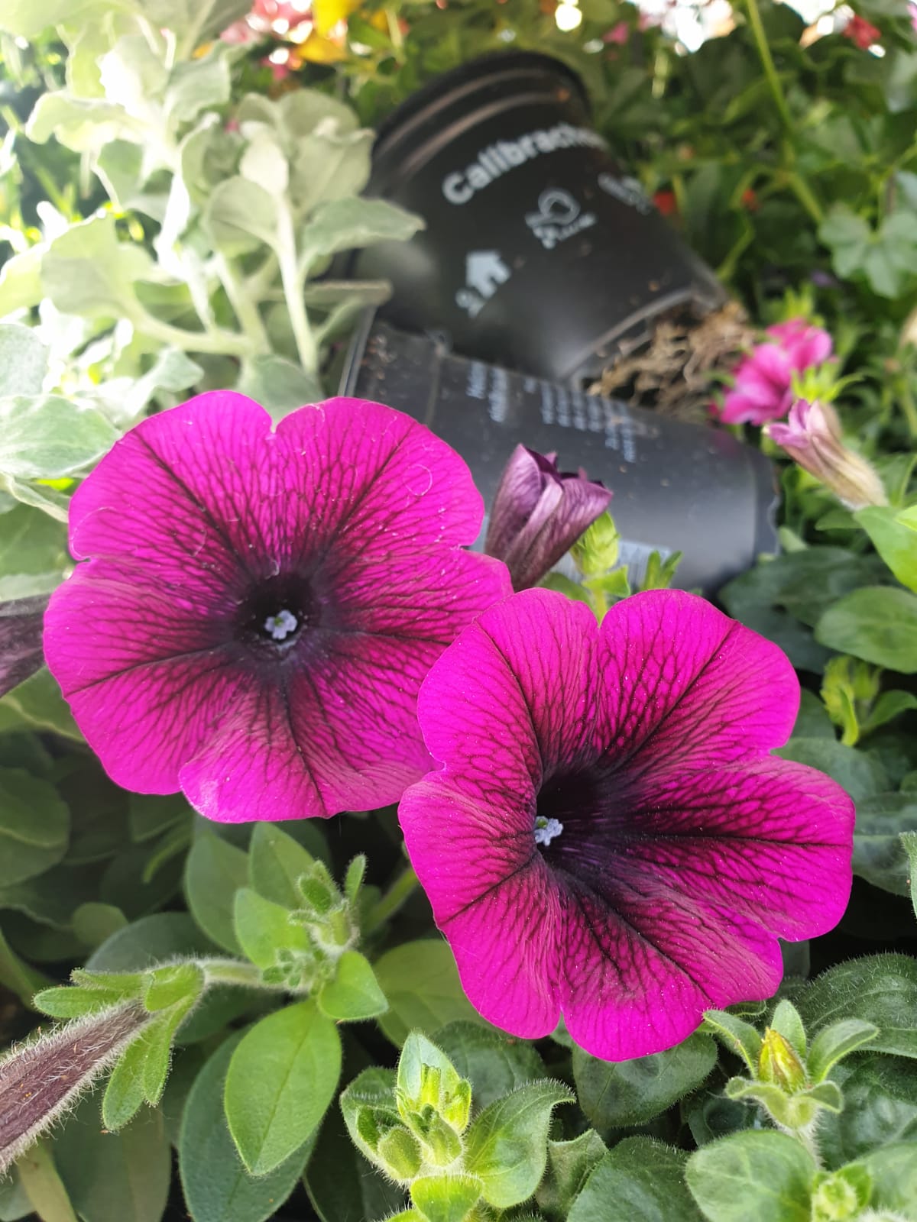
gripper aperture needed for the plant stem @ (295, 290), in m? Number only. -> 0.004
gripper aperture needed for the magenta petunia flower @ (620, 818), in m? Number only. -> 0.071
gripper aperture needed for the purple flower bud @ (539, 515), in m? Number only. -> 0.022
